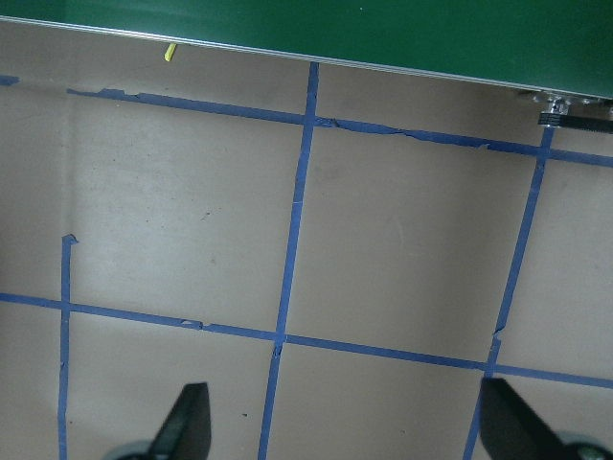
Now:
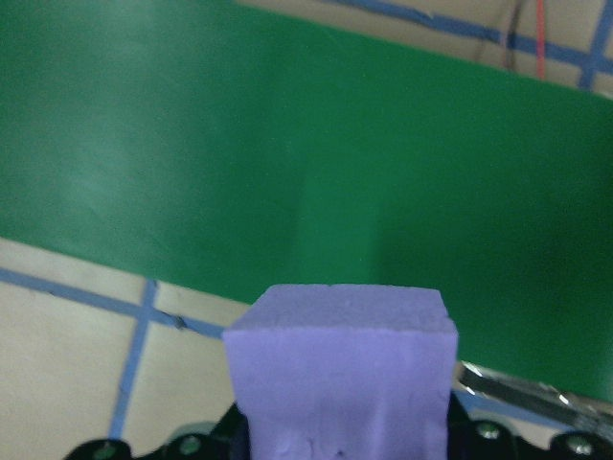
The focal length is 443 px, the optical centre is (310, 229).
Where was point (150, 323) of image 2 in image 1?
[314, 127]
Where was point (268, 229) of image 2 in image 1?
[415, 13]
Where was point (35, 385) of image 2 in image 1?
[234, 186]
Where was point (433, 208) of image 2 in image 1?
out of view
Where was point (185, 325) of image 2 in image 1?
[337, 125]
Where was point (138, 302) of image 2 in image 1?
[302, 112]
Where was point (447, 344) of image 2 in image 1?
out of view
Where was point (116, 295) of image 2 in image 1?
[286, 110]
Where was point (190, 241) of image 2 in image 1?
[365, 28]
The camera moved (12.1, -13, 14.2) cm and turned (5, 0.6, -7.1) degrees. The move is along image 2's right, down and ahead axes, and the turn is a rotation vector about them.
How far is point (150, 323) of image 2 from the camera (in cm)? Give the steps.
In image 1: (314, 127)
Lens distortion: small
With the camera's turn undone = (314, 127) rotated by (-5, -0.6, 7.1) degrees = (319, 168)
Parallax in x = 319 − 150 = 169 px
Pixels from centre = 319 − 310 = 9 px
Depth = (focal length × move right − pixels from centre × move ahead) ÷ parallax = (443 × 12.1 − 9 × 14.2) ÷ 169 = (5360.3 − 127.8) ÷ 169 = 5232.5 ÷ 169 = 31.0 cm
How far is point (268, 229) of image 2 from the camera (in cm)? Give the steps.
In image 1: (415, 13)
Lens distortion: small
With the camera's turn undone = (415, 13) rotated by (-5, -0.6, 7.1) degrees = (429, 73)
Parallax in x = 429 − 268 = 161 px
Pixels from centre = 429 − 310 = 119 px
Depth = (focal length × move right − pixels from centre × move ahead) ÷ parallax = (443 × 12.1 − 119 × 14.2) ÷ 161 = (5360.3 − 1689.8) ÷ 161 = 3670.5 ÷ 161 = 22.8 cm
